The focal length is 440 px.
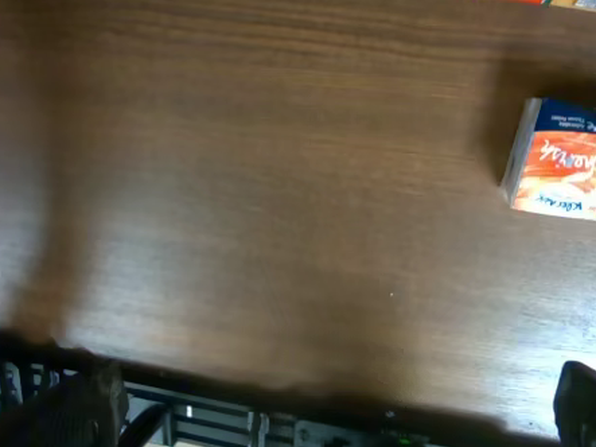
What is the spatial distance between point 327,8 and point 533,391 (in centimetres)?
36.3

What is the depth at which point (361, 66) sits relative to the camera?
0.339 metres

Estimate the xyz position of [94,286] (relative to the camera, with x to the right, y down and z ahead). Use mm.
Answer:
(-204, 63, 463)

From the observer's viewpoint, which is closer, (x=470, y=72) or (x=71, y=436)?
(x=71, y=436)

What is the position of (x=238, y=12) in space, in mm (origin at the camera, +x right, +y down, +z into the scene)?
(-47, -170, 356)

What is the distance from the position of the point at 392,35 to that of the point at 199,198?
21.5cm

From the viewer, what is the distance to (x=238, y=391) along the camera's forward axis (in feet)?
1.463

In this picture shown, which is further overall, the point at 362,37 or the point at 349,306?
the point at 349,306

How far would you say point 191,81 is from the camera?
1.252ft

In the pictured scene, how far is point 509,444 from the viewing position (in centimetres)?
37.9

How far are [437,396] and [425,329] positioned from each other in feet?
0.222

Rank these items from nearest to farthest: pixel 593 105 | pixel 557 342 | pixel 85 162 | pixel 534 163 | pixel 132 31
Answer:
pixel 534 163 → pixel 593 105 → pixel 557 342 → pixel 132 31 → pixel 85 162

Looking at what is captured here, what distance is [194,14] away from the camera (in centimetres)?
36.7

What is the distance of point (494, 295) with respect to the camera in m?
0.351

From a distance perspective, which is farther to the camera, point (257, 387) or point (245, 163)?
point (257, 387)

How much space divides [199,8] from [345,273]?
252 mm

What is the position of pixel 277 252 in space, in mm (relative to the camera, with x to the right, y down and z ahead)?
(-17, 26, 397)

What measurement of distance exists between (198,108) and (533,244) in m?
0.302

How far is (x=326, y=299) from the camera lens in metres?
0.395

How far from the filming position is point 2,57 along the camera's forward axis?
1.405ft

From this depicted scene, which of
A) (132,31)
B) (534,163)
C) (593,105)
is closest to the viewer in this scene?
(534,163)

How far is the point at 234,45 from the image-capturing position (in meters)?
0.363

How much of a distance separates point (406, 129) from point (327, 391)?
254 millimetres
